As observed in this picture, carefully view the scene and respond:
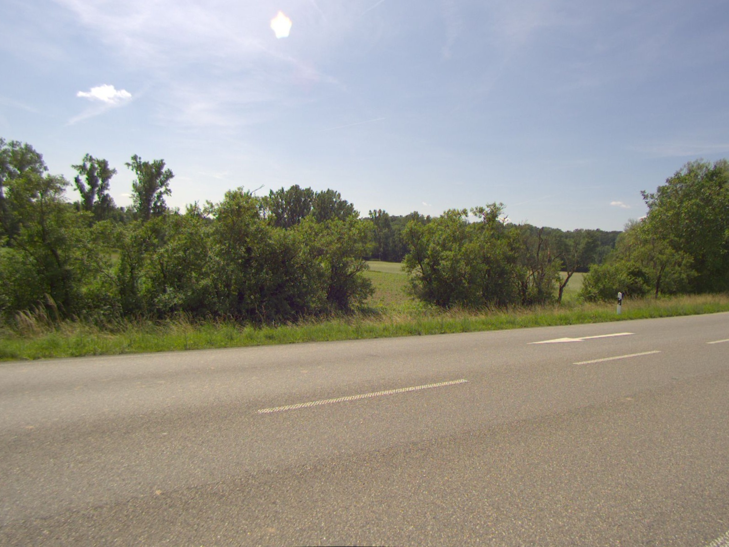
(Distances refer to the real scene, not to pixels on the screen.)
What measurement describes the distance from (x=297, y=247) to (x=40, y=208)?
8851 mm

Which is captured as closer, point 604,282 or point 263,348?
point 263,348

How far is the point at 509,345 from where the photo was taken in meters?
9.59

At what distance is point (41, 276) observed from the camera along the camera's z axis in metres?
13.8

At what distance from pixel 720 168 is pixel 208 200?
63688 mm

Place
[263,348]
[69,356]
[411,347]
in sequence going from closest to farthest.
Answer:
[69,356], [263,348], [411,347]

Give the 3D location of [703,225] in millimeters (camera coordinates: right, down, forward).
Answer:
(33340, -4549, 45627)

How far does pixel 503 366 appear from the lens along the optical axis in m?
7.36

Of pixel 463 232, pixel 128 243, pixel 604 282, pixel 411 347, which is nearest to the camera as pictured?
pixel 411 347

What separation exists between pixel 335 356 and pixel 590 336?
7.15 meters

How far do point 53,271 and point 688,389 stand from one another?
622 inches

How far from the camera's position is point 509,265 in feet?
80.6

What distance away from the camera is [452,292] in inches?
891

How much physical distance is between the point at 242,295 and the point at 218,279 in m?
1.18

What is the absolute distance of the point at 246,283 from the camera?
1638 centimetres

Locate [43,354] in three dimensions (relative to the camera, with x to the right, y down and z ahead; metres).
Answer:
(-5.24, 1.27, 7.11)

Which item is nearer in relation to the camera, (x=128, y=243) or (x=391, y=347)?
(x=391, y=347)

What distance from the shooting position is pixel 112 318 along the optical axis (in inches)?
558

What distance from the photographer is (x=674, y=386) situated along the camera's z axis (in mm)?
6449

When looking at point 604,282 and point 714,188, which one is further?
point 714,188

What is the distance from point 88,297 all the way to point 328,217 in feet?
32.6

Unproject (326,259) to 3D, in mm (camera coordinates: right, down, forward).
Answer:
(-1710, -592, 19882)

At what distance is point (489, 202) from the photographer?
25.8 m
